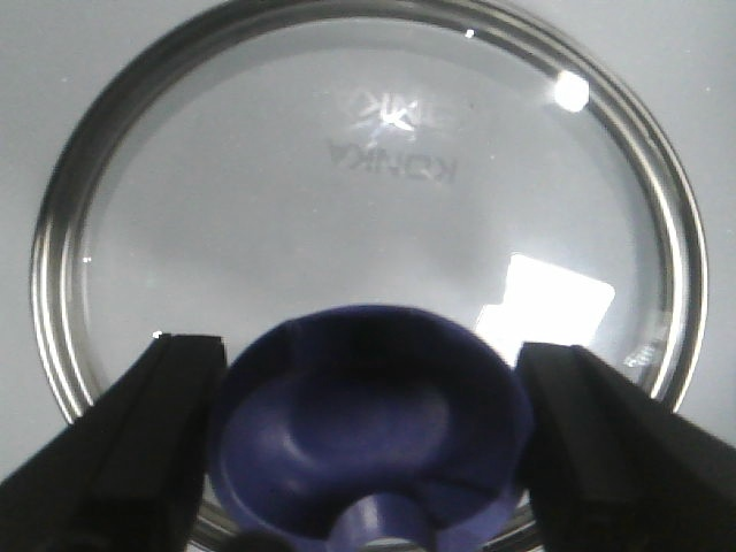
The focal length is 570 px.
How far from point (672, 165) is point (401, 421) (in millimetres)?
90

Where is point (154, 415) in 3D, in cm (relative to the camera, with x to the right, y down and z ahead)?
(-3.3, 2.5, 8.8)

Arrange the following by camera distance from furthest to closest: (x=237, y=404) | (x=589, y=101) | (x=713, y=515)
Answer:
(x=589, y=101)
(x=237, y=404)
(x=713, y=515)

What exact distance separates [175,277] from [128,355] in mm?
28

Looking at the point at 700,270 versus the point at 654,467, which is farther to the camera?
the point at 700,270

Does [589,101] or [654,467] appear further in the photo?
[589,101]

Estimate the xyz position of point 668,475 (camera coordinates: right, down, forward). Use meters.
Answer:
(0.041, 0.030, 0.078)

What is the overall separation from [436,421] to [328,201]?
0.215 feet

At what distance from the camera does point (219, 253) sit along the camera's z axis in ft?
0.499

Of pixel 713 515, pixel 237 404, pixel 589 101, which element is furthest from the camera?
pixel 589 101

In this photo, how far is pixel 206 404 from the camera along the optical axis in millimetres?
99

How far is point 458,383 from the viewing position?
0.338ft

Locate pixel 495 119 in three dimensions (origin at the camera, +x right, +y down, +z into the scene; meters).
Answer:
(0.031, -0.033, 0.141)

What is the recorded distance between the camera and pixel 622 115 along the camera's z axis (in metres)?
0.137

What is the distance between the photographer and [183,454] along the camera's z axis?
0.086m

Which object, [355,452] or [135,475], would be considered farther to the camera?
[355,452]

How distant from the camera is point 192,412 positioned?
0.297 ft

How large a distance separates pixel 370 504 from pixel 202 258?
0.080 meters

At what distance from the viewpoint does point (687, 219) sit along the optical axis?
14.1 cm

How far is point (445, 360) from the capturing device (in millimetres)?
101

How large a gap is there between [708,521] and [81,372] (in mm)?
149

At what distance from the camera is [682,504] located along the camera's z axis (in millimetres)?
75

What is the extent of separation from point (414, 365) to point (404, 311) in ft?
0.039
